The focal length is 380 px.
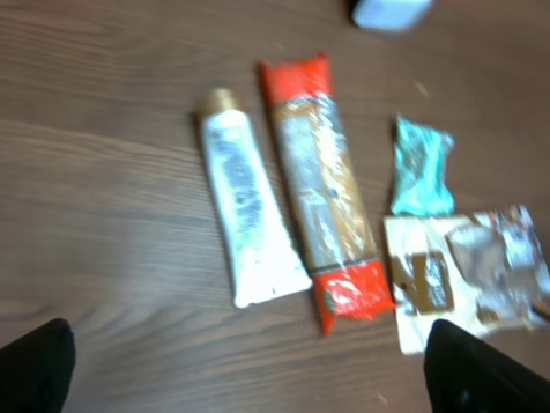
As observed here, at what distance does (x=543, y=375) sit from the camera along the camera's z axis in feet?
1.678

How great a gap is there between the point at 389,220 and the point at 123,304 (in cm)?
30.7

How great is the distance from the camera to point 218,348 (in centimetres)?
36.2

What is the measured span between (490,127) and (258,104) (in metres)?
0.359

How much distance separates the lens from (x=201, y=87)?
1.344 feet

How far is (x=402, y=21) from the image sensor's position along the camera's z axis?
515mm

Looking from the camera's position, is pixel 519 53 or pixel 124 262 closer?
pixel 124 262

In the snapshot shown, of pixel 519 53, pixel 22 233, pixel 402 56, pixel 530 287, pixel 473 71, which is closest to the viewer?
pixel 22 233

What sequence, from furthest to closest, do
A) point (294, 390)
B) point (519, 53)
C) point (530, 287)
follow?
1. point (519, 53)
2. point (530, 287)
3. point (294, 390)

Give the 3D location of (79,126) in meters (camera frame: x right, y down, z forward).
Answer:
(-0.192, -0.078, 0.352)

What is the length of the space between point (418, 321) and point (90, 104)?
0.424m

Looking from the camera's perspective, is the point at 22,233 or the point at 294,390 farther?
the point at 294,390

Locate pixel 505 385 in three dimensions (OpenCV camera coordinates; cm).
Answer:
(3.9, 3.0, 6.7)

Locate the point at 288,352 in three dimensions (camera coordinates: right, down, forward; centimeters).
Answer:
(1.3, 15.0, 38.8)

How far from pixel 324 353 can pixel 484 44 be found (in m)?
0.527

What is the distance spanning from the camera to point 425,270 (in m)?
0.445

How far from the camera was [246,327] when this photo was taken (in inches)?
14.81

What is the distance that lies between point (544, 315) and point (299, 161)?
14.28 inches

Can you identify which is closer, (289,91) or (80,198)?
(80,198)

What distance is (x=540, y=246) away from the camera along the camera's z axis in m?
0.557

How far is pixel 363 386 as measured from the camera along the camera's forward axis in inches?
16.23

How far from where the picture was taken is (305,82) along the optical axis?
41.2 centimetres

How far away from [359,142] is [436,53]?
8.17 inches
